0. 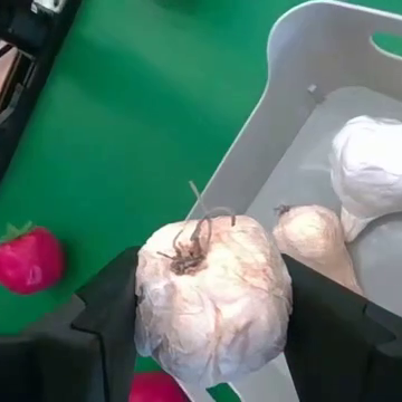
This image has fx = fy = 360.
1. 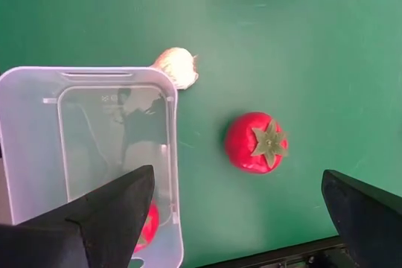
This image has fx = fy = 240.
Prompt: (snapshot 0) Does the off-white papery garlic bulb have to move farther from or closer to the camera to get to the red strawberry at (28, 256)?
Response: farther

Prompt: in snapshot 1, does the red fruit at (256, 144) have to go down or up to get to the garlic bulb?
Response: up

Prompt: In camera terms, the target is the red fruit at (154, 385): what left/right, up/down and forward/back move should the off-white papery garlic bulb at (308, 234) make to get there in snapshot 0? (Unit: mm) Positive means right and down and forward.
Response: [-89, 109, 50]

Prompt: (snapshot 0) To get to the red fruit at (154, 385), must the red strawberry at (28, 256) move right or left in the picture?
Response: right

